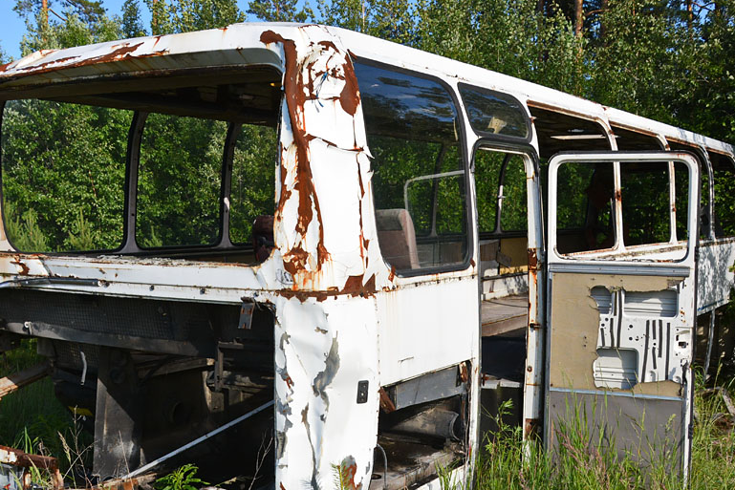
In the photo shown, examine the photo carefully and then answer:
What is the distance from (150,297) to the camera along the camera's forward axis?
329 cm

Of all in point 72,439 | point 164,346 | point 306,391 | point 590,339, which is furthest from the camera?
point 72,439

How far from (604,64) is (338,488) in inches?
531

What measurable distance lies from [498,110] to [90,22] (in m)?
29.0

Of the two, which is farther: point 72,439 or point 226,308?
point 72,439

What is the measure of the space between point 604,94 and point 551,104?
10113 mm

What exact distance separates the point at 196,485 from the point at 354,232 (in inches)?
69.8

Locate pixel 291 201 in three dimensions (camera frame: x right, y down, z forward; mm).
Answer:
(-290, -167, 2904)

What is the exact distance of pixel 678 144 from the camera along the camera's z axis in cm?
774

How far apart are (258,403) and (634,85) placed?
39.2 feet

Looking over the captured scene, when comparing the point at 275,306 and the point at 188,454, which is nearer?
the point at 275,306

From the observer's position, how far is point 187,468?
134 inches

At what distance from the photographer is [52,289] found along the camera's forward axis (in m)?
3.62

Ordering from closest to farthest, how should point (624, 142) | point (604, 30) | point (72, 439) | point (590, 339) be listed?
point (590, 339) → point (72, 439) → point (624, 142) → point (604, 30)

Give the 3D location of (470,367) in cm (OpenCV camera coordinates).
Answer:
(53, 63, 385)

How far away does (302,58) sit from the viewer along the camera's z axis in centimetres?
298

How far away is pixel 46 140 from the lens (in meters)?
9.36

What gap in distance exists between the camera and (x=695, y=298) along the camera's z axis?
3880 millimetres

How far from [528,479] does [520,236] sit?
16.4ft

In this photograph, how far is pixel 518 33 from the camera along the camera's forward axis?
1480cm

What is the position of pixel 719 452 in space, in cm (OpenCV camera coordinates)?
(229, 135, 486)

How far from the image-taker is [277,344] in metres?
2.89

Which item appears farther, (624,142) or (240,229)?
(624,142)
